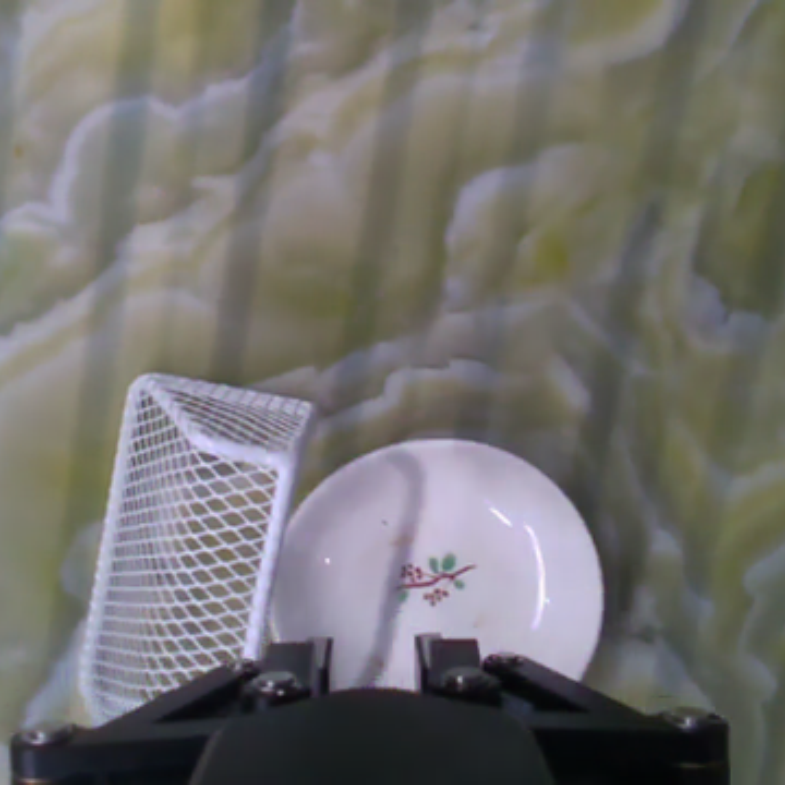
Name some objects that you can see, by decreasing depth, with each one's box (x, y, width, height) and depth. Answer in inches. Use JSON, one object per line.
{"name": "white plate", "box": [273, 440, 331, 249], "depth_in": 12.4}
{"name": "white mesh basket", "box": [78, 375, 234, 349], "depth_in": 12.3}

